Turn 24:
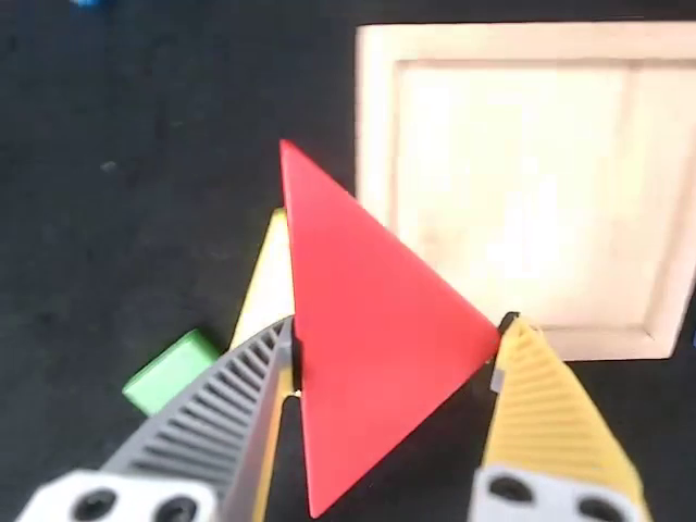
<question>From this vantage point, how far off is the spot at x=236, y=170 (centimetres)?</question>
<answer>That's 16.6 cm.</answer>
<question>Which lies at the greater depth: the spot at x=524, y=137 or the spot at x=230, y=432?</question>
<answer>Looks like the spot at x=524, y=137.</answer>
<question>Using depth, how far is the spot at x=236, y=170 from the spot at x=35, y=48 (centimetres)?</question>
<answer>That's roughly 7.0 cm.</answer>
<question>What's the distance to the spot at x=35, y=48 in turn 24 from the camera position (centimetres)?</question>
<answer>It's roughly 15.1 cm from the lens.</answer>
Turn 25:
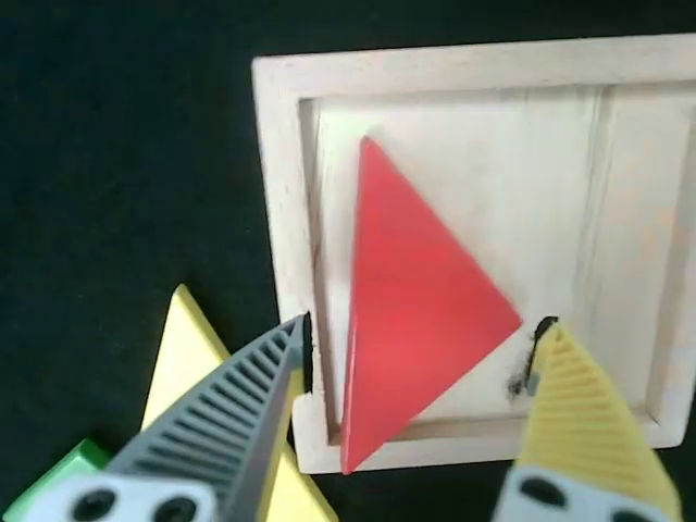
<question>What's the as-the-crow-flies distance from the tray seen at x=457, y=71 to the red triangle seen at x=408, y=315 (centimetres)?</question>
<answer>It comes to 6.2 cm.</answer>
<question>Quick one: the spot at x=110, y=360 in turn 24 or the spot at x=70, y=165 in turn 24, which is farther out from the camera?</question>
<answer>I think the spot at x=110, y=360 in turn 24.</answer>
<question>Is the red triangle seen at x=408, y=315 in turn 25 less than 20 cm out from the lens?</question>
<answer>Yep.</answer>
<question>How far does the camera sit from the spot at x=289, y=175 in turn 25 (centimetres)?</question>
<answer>About 12.1 cm.</answer>
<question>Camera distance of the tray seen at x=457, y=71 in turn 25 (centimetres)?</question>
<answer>I'd say 11.9 cm.</answer>
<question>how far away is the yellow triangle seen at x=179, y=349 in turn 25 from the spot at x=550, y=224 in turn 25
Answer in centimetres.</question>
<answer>Straight line: 10.6 cm.</answer>
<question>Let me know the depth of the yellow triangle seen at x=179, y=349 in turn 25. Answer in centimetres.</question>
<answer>That's 13.7 cm.</answer>
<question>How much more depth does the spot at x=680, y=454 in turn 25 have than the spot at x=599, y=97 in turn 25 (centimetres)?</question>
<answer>That's about 3.8 cm.</answer>
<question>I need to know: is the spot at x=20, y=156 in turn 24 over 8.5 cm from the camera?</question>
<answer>Yep.</answer>
